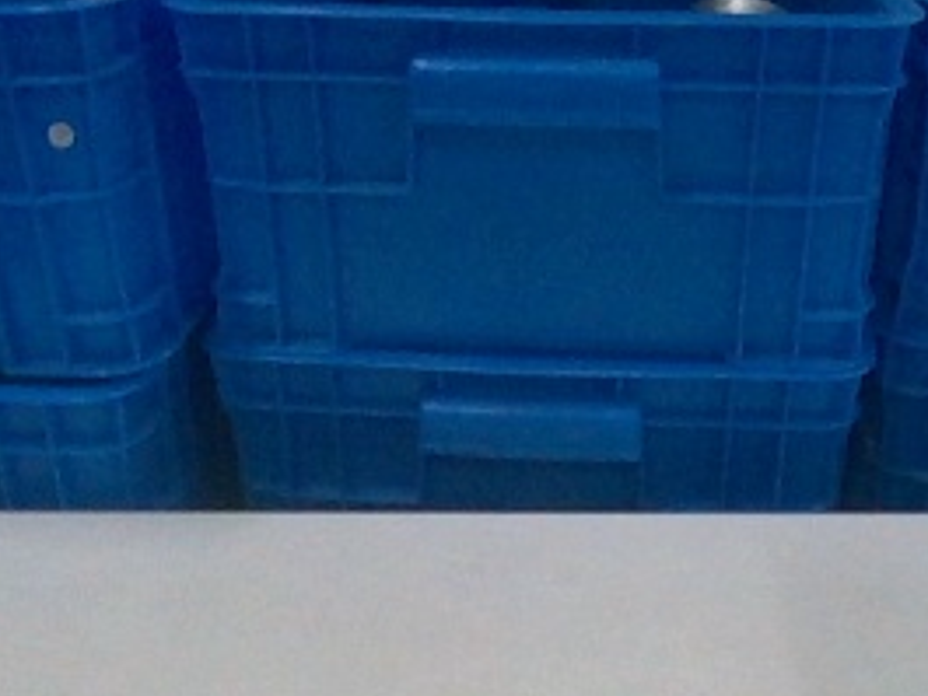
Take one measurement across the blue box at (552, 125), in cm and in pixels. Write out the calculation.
Actual size ≈ 29.0 cm
Opposite edges: (204, 125), (884, 125)
Apparent size = 884 - 204 = 680 px
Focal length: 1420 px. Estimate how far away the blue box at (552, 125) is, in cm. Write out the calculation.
Distance from the camera = focal length * actual size / apparent size = 1420 * 29.0 / 680 = 60.6 cm
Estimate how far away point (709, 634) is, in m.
0.56
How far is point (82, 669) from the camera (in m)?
0.54
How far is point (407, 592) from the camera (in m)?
0.58
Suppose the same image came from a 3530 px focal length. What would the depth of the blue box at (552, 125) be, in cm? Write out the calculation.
Distance from the camera = focal length * actual size / apparent size = 3530 * 29.0 / 680 = 150.5 cm
